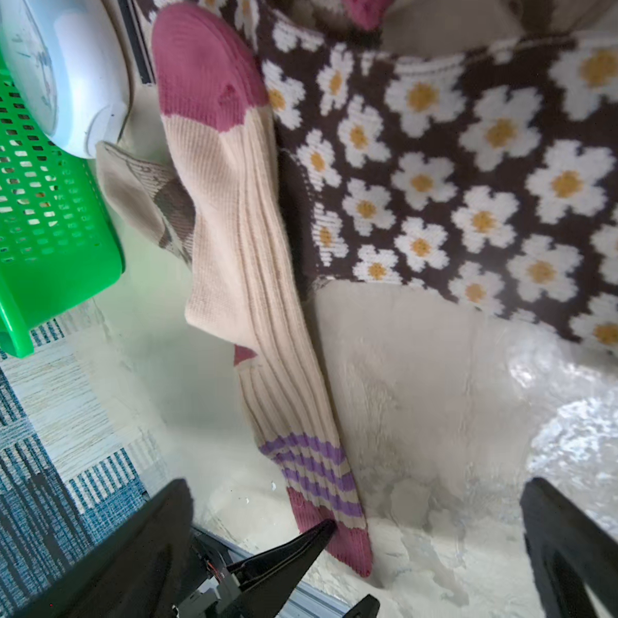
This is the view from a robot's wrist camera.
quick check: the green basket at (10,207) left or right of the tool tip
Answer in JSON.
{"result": "left"}
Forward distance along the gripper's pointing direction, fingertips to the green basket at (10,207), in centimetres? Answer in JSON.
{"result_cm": 19.2}
